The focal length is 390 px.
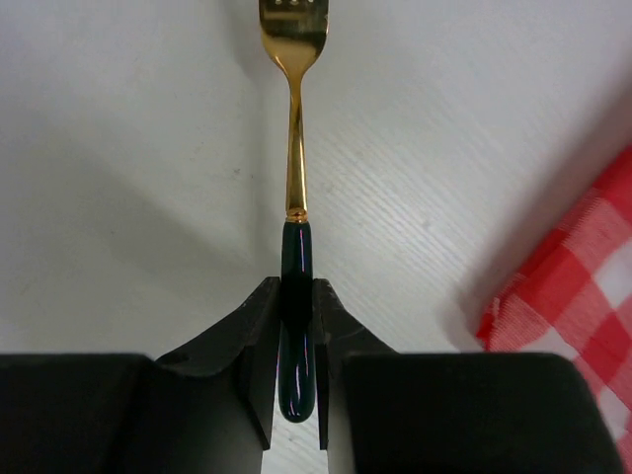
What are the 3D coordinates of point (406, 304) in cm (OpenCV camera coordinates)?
(4.2, 3.0, 18.4)

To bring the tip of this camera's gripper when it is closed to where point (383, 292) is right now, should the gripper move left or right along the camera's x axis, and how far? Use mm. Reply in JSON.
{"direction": "right", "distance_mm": 36}

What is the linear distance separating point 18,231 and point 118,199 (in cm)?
3.9

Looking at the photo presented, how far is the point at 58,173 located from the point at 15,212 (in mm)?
22

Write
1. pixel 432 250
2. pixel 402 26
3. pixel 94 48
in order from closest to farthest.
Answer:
pixel 94 48 → pixel 402 26 → pixel 432 250

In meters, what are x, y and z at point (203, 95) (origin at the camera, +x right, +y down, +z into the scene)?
(-0.045, -0.058, 0.151)

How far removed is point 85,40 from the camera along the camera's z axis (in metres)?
0.140

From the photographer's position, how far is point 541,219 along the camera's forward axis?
0.191 meters

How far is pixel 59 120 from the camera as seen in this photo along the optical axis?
143 millimetres

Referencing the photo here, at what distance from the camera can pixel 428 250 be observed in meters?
0.181

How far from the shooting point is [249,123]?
156 mm

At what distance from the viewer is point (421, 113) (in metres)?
0.169

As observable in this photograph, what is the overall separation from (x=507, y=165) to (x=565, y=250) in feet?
0.152

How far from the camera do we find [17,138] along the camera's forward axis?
0.464 ft

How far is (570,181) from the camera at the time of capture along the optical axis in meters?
0.191

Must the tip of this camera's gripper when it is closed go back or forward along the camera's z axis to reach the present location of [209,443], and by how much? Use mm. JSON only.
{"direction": "back", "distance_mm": 95}

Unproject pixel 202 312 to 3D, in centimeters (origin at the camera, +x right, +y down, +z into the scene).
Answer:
(-5.0, 3.0, 16.6)

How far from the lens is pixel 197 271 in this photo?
0.533ft

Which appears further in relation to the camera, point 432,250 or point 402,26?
point 432,250

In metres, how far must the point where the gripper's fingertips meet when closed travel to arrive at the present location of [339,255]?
0.030

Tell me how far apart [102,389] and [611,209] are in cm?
20.0

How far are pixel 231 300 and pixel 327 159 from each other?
0.073 metres

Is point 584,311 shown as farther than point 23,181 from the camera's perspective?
Yes

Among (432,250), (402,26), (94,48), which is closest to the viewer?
(94,48)

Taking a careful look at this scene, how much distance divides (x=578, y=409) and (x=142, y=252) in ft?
0.514

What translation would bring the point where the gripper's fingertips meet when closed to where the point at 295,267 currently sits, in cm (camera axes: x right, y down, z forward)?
(-0.3, -0.7, -0.5)

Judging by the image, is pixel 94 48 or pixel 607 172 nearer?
pixel 94 48
